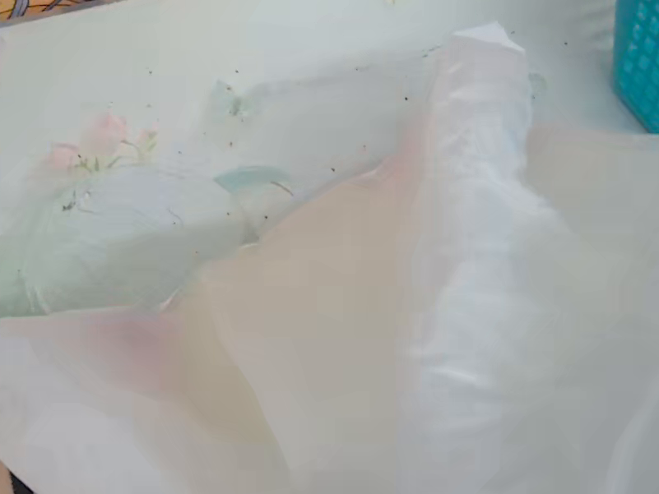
Question: In three-dimensional space, how far apart are the point at x=138, y=279 and the point at x=109, y=188? Roughly is fine.
Answer: 7 cm

Question: If I'm looking through this camera, how far away is the point at x=113, y=283? Roughly is fine.
Answer: 35 cm

Question: Need depth of the point at x=186, y=116 from the camera. Roughly is fine.
Answer: 41 cm

Question: What's the as-the-crow-flies distance from the point at x=169, y=280 to the point at x=186, y=116? Roughly is fine.
Answer: 13 cm

Question: Camera distance of the point at x=306, y=164? Roughly is fine.
Answer: 37 cm

Question: Report the depth value at the point at x=138, y=279. Roughly is fine.
Answer: 34 cm

